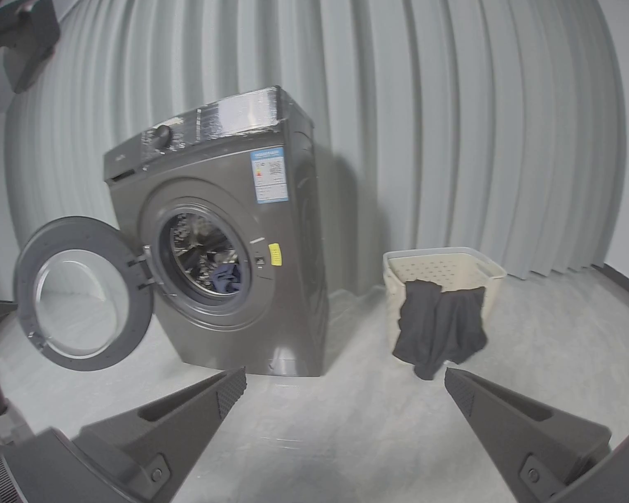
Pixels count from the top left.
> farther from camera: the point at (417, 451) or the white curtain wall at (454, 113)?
The white curtain wall at (454, 113).
